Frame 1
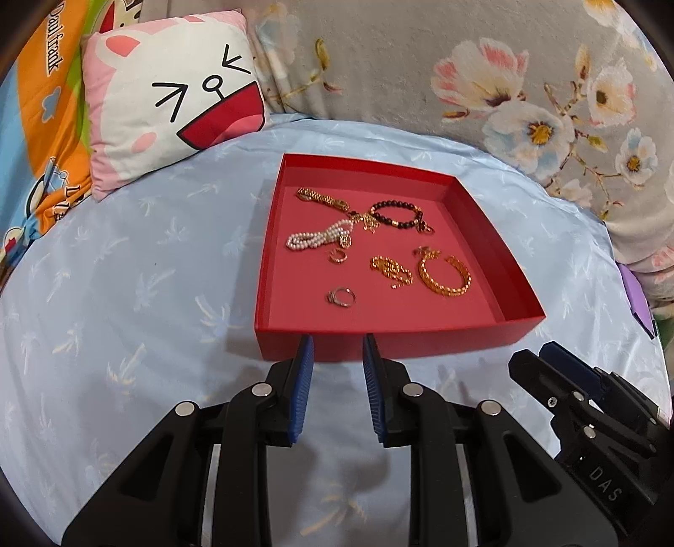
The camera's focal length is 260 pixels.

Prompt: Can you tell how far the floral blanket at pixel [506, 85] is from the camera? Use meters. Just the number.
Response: 0.315

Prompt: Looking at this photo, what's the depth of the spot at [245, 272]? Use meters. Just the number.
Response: 0.226

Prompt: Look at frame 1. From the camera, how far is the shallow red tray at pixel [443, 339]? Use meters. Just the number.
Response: 0.170

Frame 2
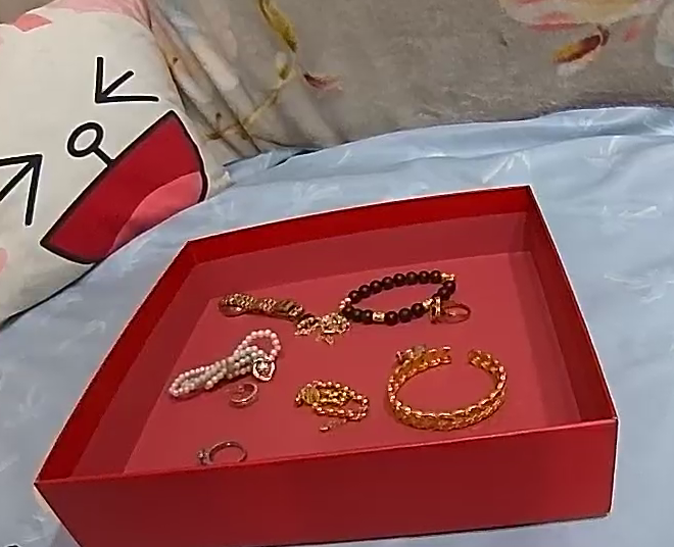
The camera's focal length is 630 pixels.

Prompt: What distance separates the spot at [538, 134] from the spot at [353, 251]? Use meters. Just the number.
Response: 0.229

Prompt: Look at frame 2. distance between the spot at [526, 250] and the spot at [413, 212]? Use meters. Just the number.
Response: 0.081

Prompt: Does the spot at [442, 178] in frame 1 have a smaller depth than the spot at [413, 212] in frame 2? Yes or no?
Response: Yes

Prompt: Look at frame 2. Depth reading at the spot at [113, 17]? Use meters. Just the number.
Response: 0.649

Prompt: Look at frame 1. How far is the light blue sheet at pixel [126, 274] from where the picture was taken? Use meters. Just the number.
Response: 0.198

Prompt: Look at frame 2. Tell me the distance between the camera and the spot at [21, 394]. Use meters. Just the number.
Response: 0.430

